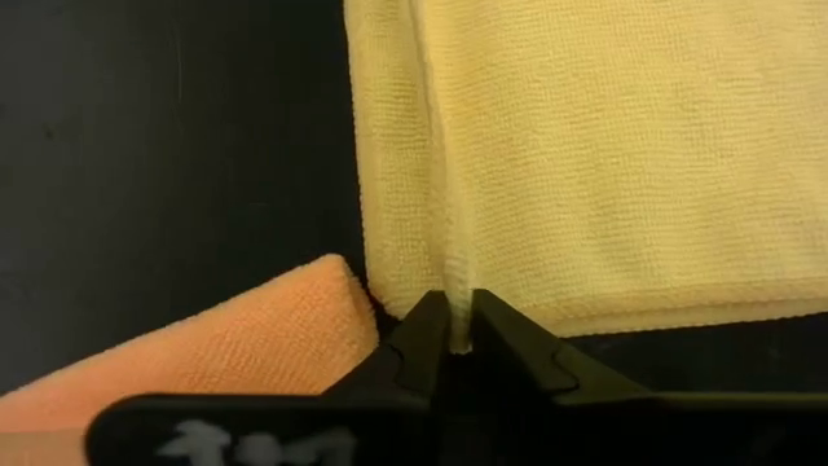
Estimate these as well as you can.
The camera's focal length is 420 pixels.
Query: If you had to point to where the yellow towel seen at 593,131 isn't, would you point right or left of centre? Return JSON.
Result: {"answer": "left"}
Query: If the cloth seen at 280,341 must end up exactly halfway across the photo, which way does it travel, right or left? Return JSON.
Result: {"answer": "right"}
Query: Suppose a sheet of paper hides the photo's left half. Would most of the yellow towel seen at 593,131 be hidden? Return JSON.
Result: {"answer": "no"}
